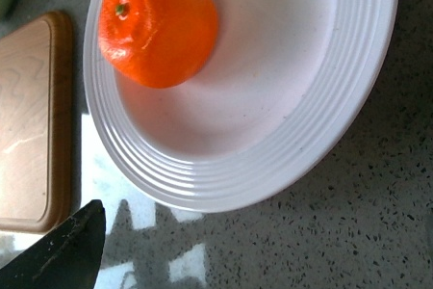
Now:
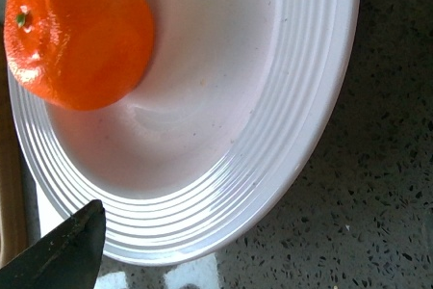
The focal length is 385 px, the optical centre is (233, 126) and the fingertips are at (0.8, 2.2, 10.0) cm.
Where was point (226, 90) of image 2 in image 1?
[275, 82]
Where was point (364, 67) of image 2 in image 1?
[389, 72]
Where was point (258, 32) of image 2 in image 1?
[307, 38]
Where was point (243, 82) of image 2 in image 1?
[291, 77]
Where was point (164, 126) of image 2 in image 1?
[217, 107]
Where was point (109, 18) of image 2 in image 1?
[190, 15]
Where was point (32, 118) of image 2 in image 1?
[103, 92]
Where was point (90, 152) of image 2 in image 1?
[152, 123]
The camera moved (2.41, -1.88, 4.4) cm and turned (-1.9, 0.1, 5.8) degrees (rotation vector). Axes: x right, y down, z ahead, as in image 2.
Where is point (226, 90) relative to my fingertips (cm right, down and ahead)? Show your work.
Same point in image 1: (275, 82)
Lens distortion: small
Corrected for the turn = (275, 82) rotated by (1.9, -0.1, -5.8) degrees = (269, 65)
Parallax in x = 269 - 226 = 43 px
Pixels from centre = 269 - 233 = 36 px
Depth = (focal length * move right - pixels from centre * move ahead) / parallax = (385 * 2.41 - 36 * 4.4) / 43 = (927.85 - 158.4) / 43 = 769.45 / 43 = 17.9 cm
Right of the camera = (x - centre x) * depth / focal length = (226 - 233) * 17.9 / 385 = -0.3 cm
Down from the camera = (y - centre y) * depth / focal length = (90 - 126) * 17.9 / 385 = -1.7 cm
From the fingertips = (right, down, depth) - fingertips = (-0.3, -1.7, 17.9) - (0.8, 2.2, 10.0) = (-1.1, -3.9, 7.9) cm
Between the fingers? no
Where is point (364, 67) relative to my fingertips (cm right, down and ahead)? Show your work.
Same point in image 1: (389, 72)
Lens distortion: small
Corrected for the turn = (389, 72) rotated by (1.9, -0.1, -5.8) degrees = (382, 43)
Parallax in y = 43 - 67 = -24 px
Pixels from centre = 43 - 126 = -83 px
Depth = (focal length * move down - pixels from centre * move ahead) / parallax = (385 * (-1.88) - (-83) * 4.4) / (-24) = (-723.8 - (-365.2)) / (-24) = -358.6 / (-24) = 14.9 cm
Right of the camera = (x - centre x) * depth / focal length = (364 - 233) * 14.9 / 385 = 5.1 cm
Down from the camera = (y - centre y) * depth / focal length = (67 - 126) * 14.9 / 385 = -2.3 cm
From the fingertips = (right, down, depth) - fingertips = (5.1, -2.3, 14.9) - (0.8, 2.2, 10.0) = (4.3, -4.5, 4.9) cm
Between the fingers? no
